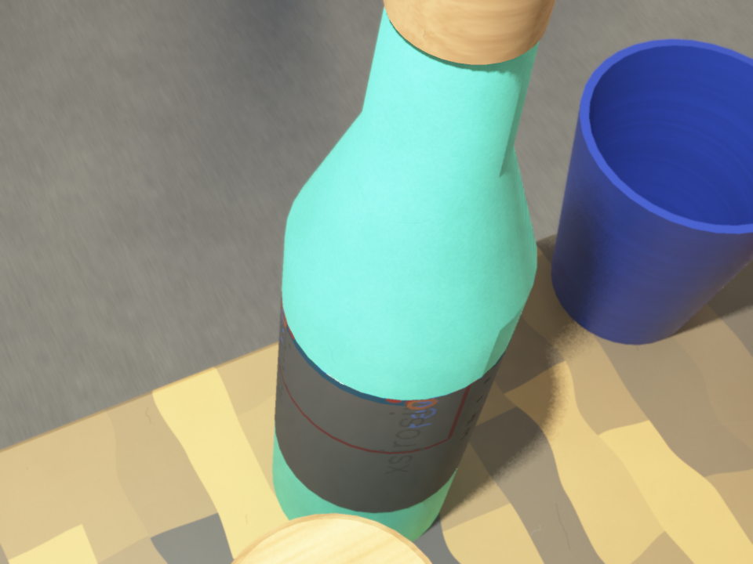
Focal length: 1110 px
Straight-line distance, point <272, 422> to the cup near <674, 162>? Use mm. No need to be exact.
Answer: ~177 millimeters
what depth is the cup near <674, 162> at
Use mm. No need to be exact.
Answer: ~413 millimeters
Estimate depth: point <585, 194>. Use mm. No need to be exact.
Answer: ~361 millimeters
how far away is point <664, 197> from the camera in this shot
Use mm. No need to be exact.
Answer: ~426 millimeters
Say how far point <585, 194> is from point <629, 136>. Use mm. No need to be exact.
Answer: ~56 millimeters
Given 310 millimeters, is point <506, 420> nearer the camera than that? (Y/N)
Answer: N
